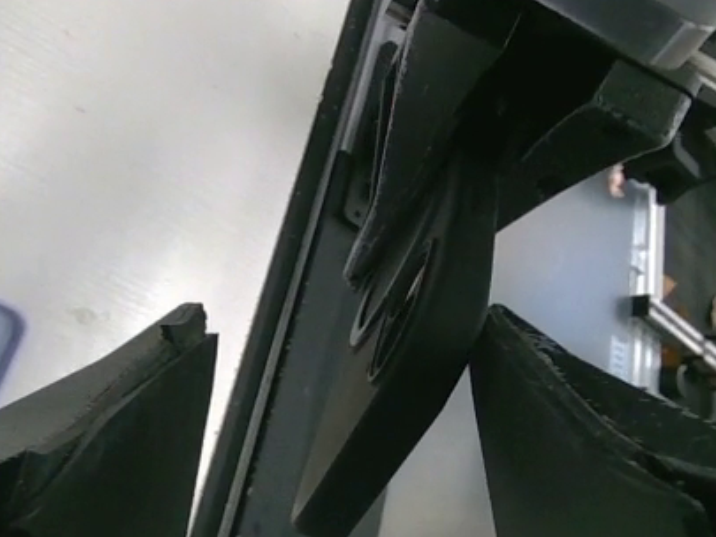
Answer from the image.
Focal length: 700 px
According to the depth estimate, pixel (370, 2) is 65.7 centimetres from the camera.
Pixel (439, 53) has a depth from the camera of 17.8 centimetres.
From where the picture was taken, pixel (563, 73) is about 17.7 centimetres away.
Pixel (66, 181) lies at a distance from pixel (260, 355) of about 18.1 centimetres.
